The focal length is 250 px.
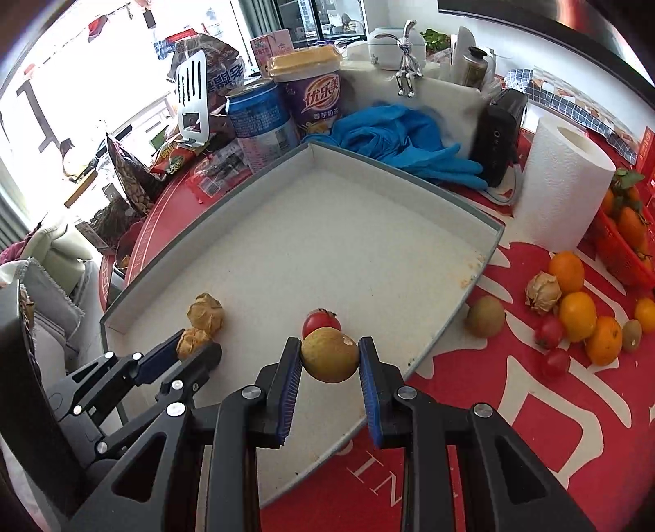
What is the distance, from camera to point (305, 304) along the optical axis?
175 mm

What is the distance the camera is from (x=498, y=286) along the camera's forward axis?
0.157m

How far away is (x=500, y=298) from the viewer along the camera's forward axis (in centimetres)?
15.2

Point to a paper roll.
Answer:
(563, 188)

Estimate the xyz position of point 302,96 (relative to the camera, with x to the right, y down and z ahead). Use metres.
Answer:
(-0.029, -0.190, 0.211)

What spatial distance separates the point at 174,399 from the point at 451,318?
0.499 ft

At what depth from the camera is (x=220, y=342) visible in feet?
0.557

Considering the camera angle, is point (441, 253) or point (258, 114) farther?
point (258, 114)

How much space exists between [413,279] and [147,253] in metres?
0.298

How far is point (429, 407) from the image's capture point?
6.7 centimetres

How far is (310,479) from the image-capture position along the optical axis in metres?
0.114

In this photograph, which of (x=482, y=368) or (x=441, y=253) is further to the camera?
(x=441, y=253)

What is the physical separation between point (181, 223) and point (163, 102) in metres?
2.667

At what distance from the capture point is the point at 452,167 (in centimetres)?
19.7

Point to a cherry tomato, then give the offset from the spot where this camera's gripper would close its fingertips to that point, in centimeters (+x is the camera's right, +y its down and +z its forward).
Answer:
(321, 320), offset (-0.6, -1.3, 1.4)

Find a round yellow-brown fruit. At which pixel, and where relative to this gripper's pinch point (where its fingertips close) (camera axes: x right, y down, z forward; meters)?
(330, 354), offset (-0.001, -0.006, -0.027)

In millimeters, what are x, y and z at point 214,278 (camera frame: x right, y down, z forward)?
(-100, -1, 203)

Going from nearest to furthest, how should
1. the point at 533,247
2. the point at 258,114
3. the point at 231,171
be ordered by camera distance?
the point at 533,247
the point at 258,114
the point at 231,171

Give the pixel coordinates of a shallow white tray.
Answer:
[487,250]

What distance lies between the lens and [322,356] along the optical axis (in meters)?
0.102

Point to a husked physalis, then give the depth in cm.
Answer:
(191, 341), 15.0 cm

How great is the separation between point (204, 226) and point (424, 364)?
0.694 ft
